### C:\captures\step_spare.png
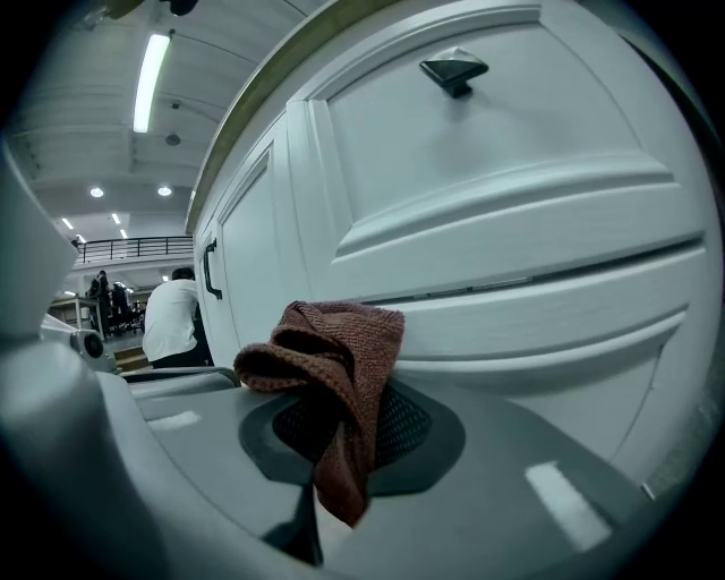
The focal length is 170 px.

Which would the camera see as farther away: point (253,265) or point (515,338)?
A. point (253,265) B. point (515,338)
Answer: A
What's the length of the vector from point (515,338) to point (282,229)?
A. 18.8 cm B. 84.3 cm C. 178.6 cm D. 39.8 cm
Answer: A
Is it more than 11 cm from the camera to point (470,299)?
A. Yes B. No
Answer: B
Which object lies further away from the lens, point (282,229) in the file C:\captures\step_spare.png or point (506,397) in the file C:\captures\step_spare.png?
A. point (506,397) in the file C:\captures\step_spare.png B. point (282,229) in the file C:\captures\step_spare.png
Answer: B
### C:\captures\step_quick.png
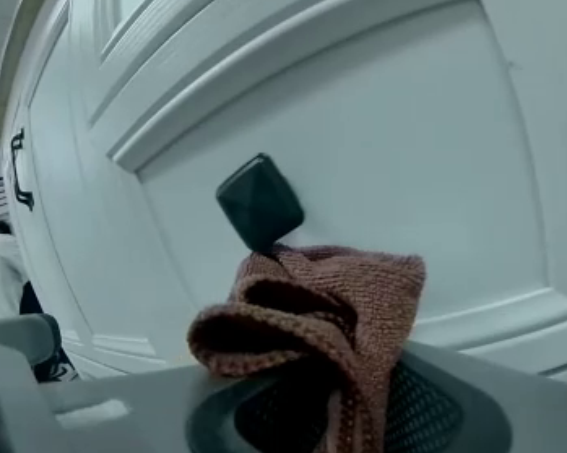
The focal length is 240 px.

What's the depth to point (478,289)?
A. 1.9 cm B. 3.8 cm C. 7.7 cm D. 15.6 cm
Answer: C
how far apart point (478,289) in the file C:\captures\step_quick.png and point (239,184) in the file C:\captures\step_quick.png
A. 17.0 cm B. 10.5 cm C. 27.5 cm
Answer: B
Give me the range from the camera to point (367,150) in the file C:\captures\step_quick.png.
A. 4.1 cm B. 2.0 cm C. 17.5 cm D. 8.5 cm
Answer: D
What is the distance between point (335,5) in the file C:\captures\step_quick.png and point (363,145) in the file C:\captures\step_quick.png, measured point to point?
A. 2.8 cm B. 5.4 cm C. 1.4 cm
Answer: B
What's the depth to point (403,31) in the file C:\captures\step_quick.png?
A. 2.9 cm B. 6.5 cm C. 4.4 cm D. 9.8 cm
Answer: B
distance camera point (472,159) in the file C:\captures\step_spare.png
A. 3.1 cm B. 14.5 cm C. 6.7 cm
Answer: C
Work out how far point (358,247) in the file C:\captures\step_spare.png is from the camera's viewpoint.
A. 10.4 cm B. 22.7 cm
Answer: A
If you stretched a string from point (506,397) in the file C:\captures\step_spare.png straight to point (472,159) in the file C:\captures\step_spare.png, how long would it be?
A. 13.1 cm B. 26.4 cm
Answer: A
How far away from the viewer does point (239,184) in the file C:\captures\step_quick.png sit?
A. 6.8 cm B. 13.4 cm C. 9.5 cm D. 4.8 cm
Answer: C
